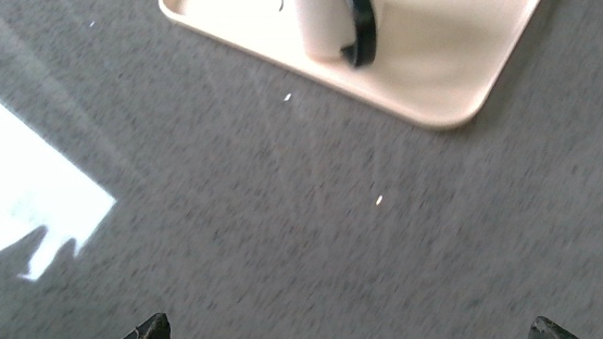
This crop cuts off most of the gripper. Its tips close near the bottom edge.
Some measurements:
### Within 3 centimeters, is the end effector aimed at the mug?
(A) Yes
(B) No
(B) No

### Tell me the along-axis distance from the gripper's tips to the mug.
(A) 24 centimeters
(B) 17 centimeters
(A) 24 centimeters

